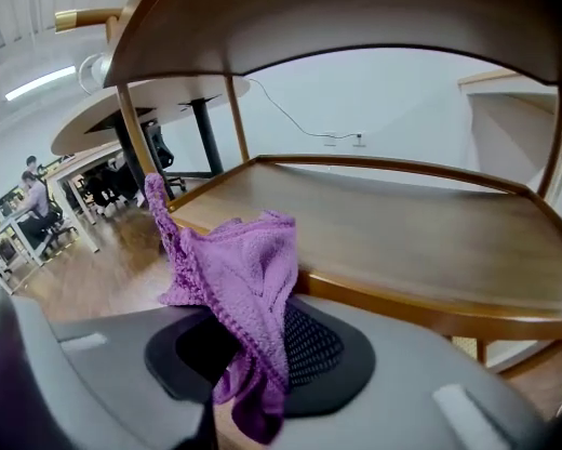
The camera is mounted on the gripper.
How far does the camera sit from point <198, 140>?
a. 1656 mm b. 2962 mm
a. 1656 mm

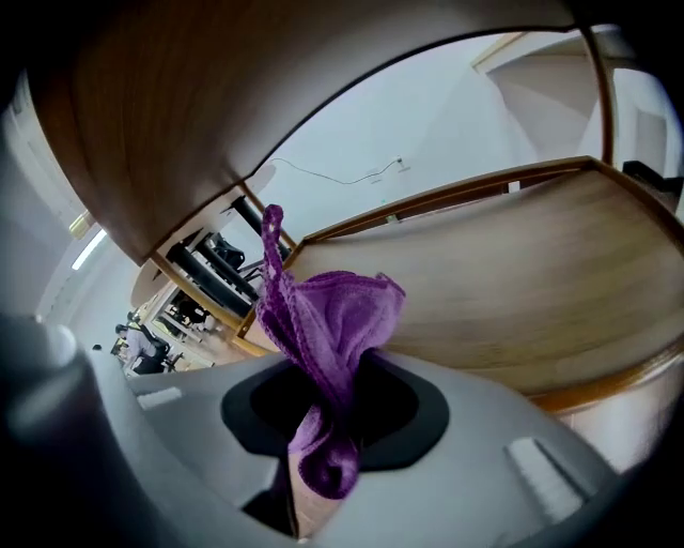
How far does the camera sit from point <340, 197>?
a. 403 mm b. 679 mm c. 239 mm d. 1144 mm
d. 1144 mm

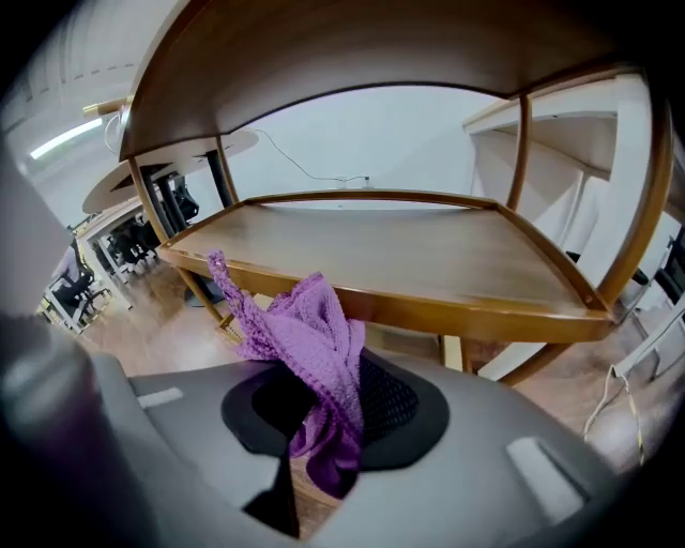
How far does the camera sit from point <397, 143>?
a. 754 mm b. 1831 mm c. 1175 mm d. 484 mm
a. 754 mm

